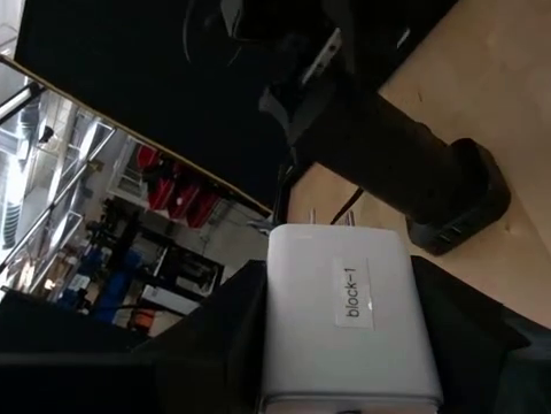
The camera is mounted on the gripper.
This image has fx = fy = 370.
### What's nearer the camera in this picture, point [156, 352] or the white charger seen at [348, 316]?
Point [156, 352]

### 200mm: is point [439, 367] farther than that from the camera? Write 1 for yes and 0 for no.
0

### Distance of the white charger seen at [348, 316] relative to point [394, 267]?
1.9cm

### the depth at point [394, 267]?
8.9cm

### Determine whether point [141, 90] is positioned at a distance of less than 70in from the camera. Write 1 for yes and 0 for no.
1

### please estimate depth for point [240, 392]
7.1cm

